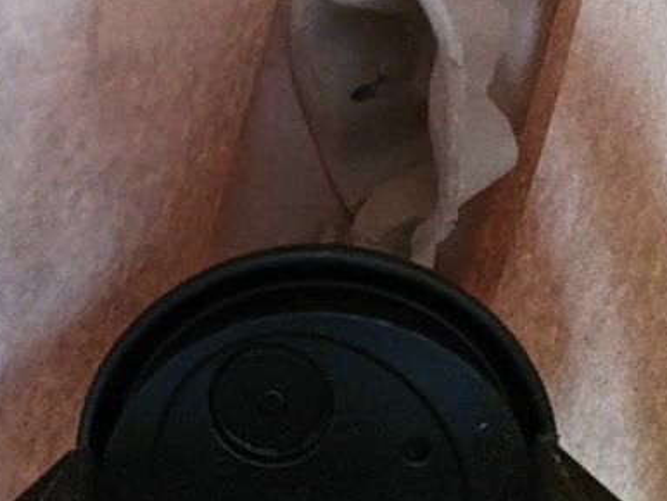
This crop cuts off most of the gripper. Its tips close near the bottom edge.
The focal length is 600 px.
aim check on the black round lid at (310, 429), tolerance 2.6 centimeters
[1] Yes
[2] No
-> 1
